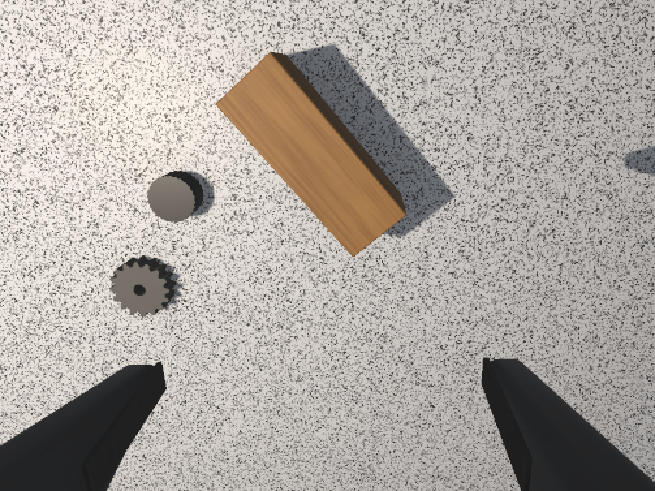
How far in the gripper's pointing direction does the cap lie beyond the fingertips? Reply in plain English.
About 0.247 m.

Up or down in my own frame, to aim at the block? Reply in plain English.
Move the hand up.

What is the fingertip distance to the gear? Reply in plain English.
Close to 0.325 m.

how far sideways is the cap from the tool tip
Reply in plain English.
It's 0.120 m to the left.

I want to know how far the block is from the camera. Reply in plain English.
Roughly 0.292 m from the viewpoint.

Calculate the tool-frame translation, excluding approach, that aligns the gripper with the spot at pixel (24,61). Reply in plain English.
Adjust 0.215 m to the left and 0.066 m up.

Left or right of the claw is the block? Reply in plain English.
Confirmed: left.

